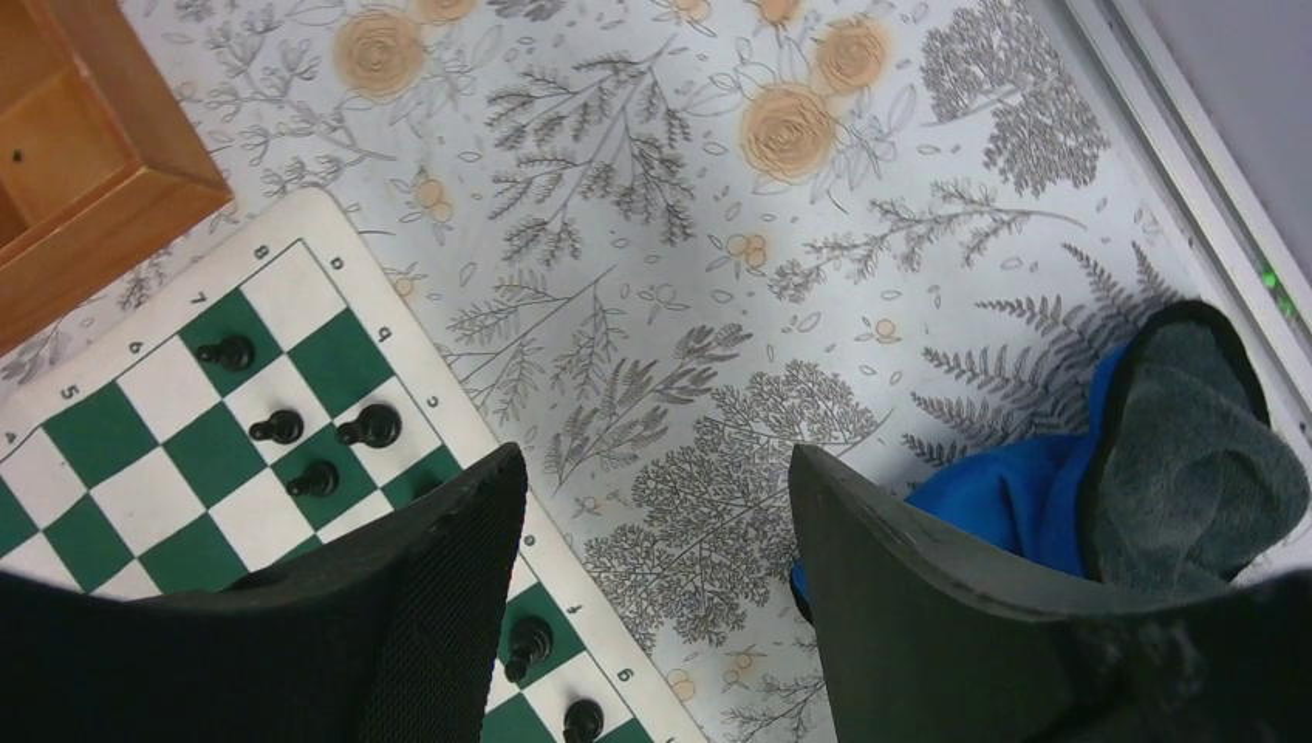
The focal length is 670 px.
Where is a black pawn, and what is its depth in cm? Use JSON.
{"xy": [375, 429], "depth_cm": 28.9}
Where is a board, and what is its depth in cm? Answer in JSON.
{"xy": [147, 506], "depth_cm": 30.4}
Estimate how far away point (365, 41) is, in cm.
29.1
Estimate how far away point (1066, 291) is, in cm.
27.8
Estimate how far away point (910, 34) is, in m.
0.277
